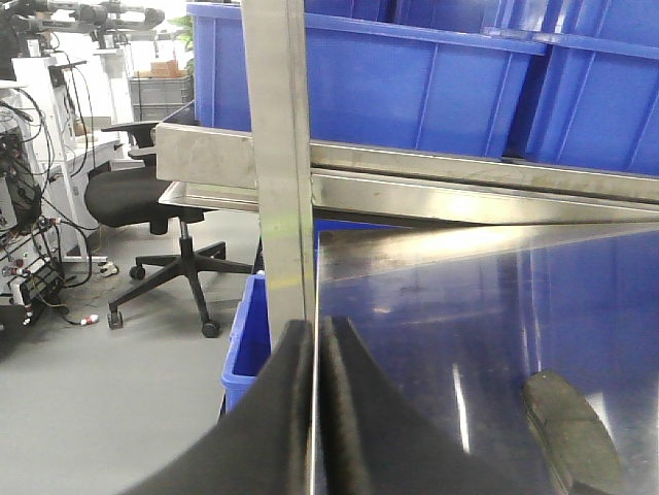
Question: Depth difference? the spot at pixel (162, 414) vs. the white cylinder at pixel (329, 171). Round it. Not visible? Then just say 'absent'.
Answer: absent

